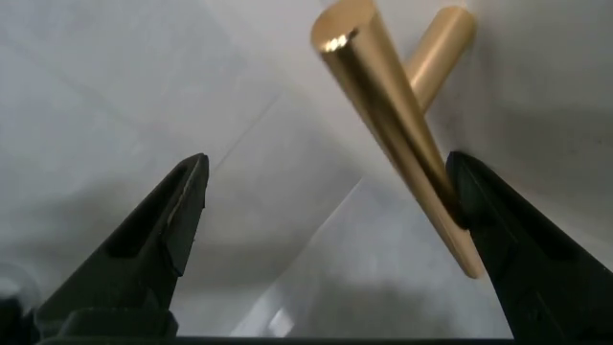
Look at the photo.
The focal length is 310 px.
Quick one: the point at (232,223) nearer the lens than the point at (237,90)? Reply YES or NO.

NO

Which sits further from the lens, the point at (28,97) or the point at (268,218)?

The point at (268,218)

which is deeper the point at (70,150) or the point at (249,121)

The point at (249,121)

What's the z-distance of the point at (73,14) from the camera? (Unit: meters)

0.424 metres

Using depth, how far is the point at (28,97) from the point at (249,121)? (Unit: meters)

0.335 metres

